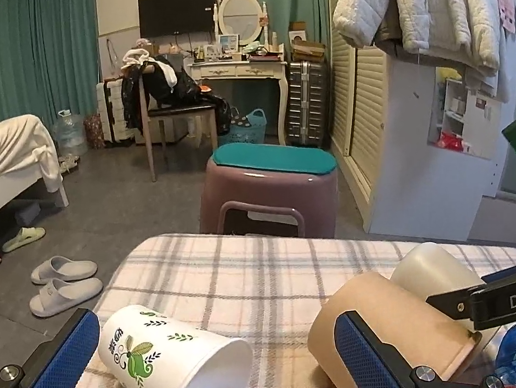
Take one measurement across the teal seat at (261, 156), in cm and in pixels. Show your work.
True span ≈ 30.6 cm
Endpoints: (213, 153), (336, 163)
Span in pixels = √((336 − 213)² + (163 − 153)²) = 123 px
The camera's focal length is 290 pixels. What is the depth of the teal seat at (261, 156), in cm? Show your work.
Distance from the camera = focal length × true span / span in pixels = 290 × 30.6 / 123 = 72.1 cm
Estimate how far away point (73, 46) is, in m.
2.43
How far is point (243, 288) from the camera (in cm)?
25.9
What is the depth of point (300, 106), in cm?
194.7
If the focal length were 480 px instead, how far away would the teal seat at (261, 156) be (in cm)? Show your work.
Distance from the camera = focal length × true span / span in pixels = 480 × 30.6 / 123 = 119.4 cm
